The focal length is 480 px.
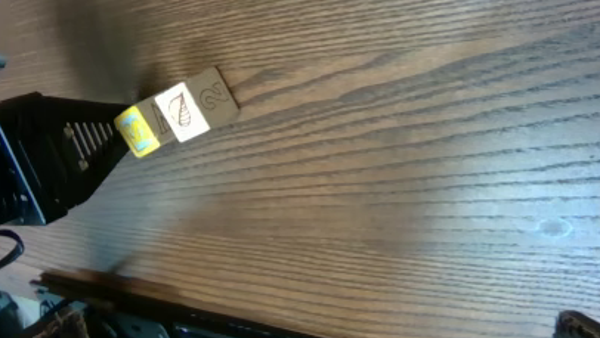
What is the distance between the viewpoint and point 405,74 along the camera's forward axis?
225 millimetres

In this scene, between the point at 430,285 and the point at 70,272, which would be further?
the point at 70,272

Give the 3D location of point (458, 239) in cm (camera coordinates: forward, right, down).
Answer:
(25.3, 8.5, 3.8)

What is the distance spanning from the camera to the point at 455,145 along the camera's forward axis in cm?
22.9

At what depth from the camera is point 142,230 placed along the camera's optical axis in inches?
16.59

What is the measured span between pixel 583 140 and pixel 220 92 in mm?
188

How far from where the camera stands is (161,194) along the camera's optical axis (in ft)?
1.25

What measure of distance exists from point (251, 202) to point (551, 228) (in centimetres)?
18.4

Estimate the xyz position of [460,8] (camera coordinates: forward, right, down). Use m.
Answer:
(0.198, 0.068, -0.068)

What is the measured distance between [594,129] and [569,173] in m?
0.02

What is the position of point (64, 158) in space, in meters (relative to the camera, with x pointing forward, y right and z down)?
(0.266, -0.129, -0.006)

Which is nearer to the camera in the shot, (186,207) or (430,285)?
(430,285)

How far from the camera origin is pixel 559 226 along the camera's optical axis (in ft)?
0.72

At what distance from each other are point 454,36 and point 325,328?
23.2cm

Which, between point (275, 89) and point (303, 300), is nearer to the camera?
point (275, 89)

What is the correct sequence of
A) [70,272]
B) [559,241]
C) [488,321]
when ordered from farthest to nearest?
[70,272]
[488,321]
[559,241]

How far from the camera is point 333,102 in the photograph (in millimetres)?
255

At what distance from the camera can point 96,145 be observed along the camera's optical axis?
0.957 ft

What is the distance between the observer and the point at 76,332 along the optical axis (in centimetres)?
9.2

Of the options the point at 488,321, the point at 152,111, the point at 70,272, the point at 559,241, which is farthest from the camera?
the point at 70,272

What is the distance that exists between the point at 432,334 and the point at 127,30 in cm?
27.4

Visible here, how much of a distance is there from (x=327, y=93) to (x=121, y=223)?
0.27 metres

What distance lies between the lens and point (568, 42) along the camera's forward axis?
18.3 centimetres
